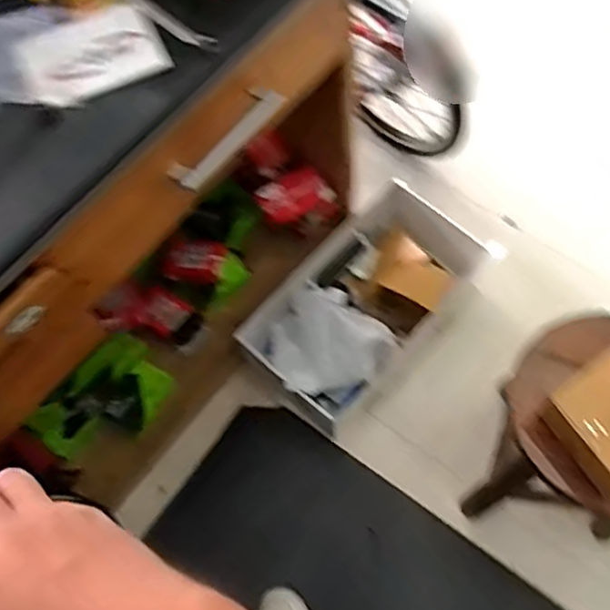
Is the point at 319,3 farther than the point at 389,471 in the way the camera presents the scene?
No

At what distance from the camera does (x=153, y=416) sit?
54.99 inches

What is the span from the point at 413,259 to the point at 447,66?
0.422 meters

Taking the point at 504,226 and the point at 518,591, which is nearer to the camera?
the point at 518,591

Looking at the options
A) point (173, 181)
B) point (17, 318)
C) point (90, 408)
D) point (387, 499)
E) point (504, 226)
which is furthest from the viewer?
point (504, 226)

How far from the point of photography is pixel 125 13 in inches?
31.55

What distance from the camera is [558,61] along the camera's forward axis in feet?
6.011

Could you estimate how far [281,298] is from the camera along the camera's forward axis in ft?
4.856

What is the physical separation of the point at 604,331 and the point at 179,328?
2.786 ft

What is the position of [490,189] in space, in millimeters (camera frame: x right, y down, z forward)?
(497, -309, 1756)

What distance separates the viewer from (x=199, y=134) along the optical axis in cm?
85.2

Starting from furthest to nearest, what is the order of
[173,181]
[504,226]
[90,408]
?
1. [504,226]
2. [90,408]
3. [173,181]

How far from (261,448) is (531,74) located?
4.038 ft

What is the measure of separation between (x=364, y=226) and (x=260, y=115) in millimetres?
694

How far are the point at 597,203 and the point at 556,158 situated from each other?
0.160 meters

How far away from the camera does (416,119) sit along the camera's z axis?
157.8cm

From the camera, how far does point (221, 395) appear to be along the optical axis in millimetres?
1515

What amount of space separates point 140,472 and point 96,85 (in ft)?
2.890

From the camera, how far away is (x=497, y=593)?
1388 mm

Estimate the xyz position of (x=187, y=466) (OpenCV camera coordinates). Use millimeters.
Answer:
(-258, 358, 1512)

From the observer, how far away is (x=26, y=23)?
29.68 inches

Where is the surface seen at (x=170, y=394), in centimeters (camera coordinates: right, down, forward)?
(-27.5, 18.5, 141.3)
